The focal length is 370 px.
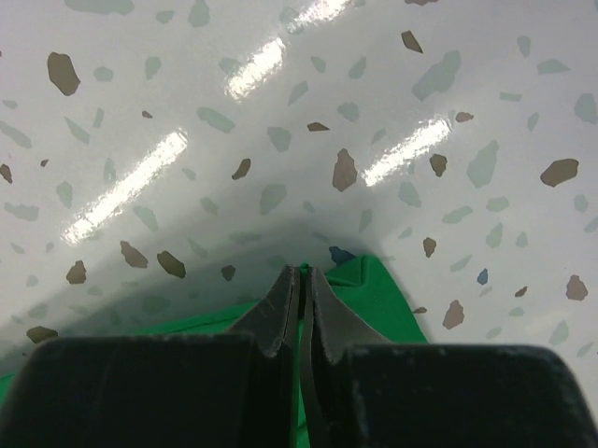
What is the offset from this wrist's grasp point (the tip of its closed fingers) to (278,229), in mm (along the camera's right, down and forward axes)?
(-14, -18, 59)

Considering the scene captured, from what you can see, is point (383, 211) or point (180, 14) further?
point (383, 211)

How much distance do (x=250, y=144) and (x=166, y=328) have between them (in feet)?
0.432

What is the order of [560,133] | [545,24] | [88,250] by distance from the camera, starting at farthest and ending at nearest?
[88,250] > [560,133] > [545,24]

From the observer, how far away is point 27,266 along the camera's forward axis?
0.728ft

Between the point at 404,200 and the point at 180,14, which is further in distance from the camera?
the point at 404,200

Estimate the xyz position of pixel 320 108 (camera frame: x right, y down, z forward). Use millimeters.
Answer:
(7, -59, 180)

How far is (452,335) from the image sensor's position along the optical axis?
0.240 metres

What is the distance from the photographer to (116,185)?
0.199m

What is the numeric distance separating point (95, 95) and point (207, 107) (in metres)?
0.055

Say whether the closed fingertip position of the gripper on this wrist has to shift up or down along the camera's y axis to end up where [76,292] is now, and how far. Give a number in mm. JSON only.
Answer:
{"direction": "down", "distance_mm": 22}

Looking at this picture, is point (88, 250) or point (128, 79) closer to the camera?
point (128, 79)

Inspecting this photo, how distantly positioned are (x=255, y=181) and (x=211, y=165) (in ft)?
0.080

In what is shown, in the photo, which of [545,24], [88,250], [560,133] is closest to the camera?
[545,24]

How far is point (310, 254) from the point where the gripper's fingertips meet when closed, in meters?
0.066

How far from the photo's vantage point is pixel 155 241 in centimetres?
21.3

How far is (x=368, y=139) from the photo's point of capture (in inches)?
7.34

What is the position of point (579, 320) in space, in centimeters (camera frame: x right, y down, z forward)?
(17.6, 5.8, 23.3)

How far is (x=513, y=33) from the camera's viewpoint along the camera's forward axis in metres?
0.165

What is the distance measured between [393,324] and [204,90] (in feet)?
0.548

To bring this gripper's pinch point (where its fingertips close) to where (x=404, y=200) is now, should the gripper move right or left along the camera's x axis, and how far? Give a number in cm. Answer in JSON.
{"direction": "right", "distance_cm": 5.5}

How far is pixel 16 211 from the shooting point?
0.677 ft

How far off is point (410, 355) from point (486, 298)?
0.726ft

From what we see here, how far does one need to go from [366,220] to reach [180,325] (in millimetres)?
134

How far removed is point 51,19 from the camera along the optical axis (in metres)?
0.165

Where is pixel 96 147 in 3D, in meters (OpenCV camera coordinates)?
(-0.110, -0.043, 0.190)

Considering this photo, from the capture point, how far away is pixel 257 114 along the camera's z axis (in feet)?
0.597
